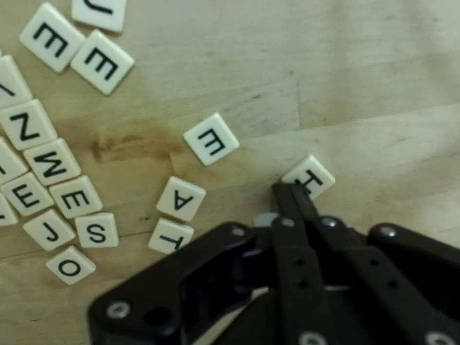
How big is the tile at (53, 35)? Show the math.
Actual size ≈ 1.9 cm
Edges: (37, 56), (67, 19)
Apparent size = √((67 − 37)² + (56 − 19)²) = 48 px
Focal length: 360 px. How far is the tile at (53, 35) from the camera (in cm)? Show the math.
Distance = focal length × actual size ÷ apparent size = 360 × 1.9 ÷ 48 = 14.2 cm
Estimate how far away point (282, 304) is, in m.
0.079
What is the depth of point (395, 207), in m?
0.182
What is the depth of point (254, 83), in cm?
15.0
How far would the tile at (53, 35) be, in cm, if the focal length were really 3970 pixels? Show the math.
Distance = focal length × actual size ÷ apparent size = 3970 × 1.9 ÷ 48 = 157.1 cm
